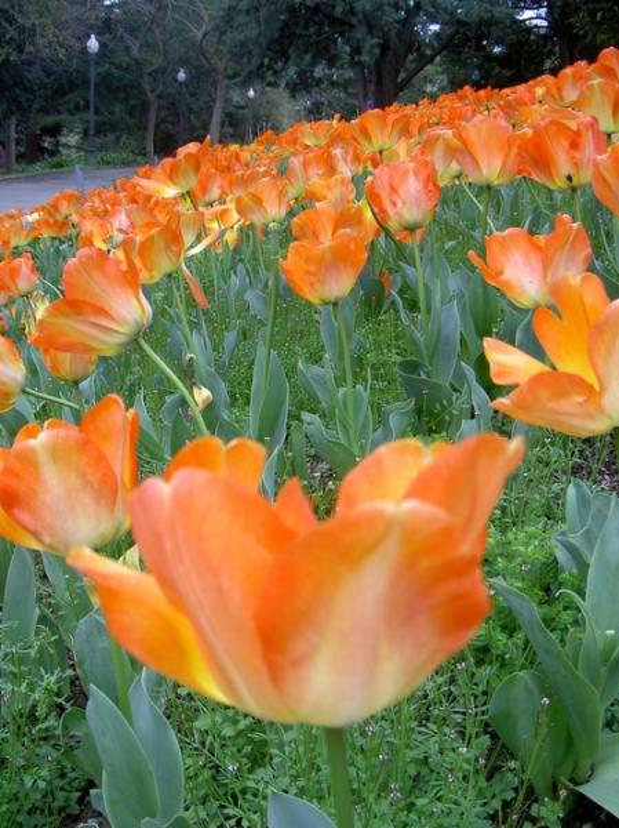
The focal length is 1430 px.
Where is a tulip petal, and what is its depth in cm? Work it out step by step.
Position in the image: (214, 569)
Endpoints: (181, 469), (264, 715)
Span in pixels = √((264 - 181)² + (715 - 469)²) = 260 px
Actual span ≈ 6.2 cm
Depth = focal length × actual span / span in pixels = 1430 × 6.2 / 260 = 34.1 cm
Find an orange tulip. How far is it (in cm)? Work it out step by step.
Position in the image: (309, 580)
Endpoints: (110, 621), (483, 543)
Span in pixels = √((483 - 110)² + (621 - 543)²) = 381 px
Actual span ≈ 9.1 cm
Depth = focal length × actual span / span in pixels = 1430 × 9.1 / 381 = 34.2 cm
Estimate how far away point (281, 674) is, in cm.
35.0
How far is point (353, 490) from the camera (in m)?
0.349
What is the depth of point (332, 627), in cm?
34.6
